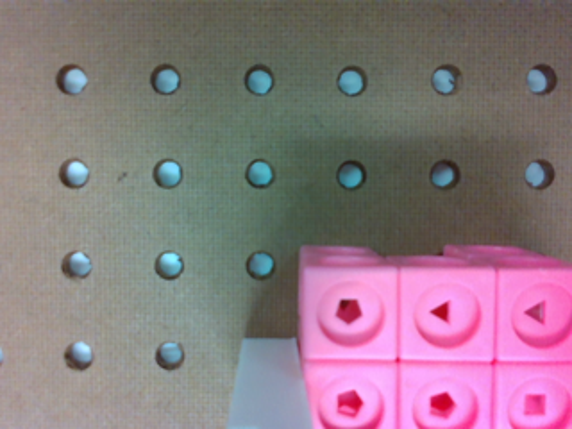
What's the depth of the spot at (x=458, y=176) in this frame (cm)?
15.1cm.
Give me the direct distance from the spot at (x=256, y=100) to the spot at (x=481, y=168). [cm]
6.4cm.
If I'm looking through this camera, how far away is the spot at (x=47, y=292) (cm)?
15.2cm.
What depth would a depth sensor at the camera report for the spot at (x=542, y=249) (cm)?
15.1cm.
